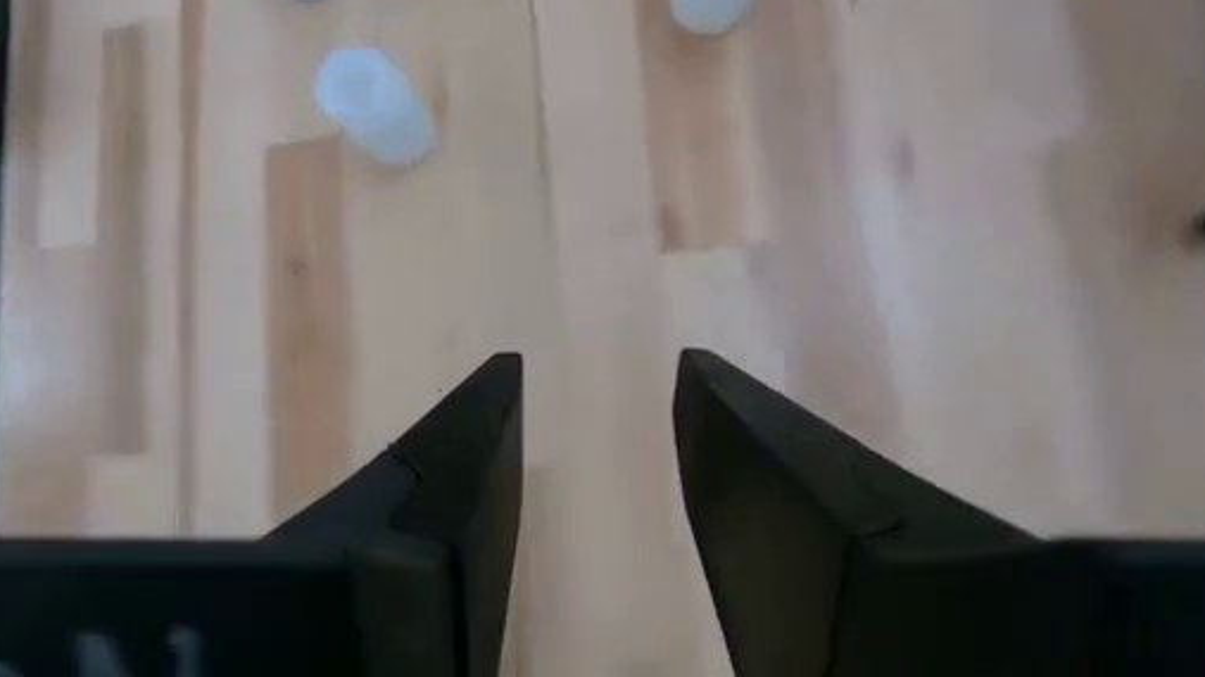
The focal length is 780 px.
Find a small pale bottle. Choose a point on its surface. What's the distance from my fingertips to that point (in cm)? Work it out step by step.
Where the fingertips would meet: pixel (600, 386), depth ≈ 10.9 cm
Small pale bottle: pixel (362, 86), depth ≈ 30.3 cm
Forward = object depth - fingertip depth = 30.3 - 10.9 = 19.4 cm
Right of the fingertips ≈ -7.4 cm
Down from the fingertips ≈ -8.5 cm
Total distance = √(forward² + right² + down²) = √(19.4² + (-7.4)² + (-8.5)²) = 22.4 cm
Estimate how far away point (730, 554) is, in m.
0.08
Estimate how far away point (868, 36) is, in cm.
33.5
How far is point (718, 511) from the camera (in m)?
0.09
